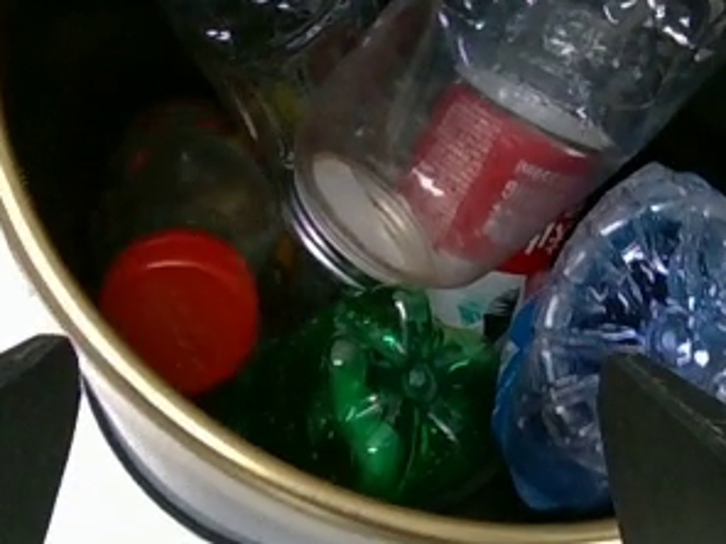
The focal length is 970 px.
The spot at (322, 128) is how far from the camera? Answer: 26.5 cm
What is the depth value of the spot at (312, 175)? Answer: 26.5 cm
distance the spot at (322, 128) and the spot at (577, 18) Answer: 7.6 cm
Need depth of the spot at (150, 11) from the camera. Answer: 27.5 cm
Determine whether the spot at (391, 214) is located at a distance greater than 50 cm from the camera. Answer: nope
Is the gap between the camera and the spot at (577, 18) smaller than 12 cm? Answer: nope
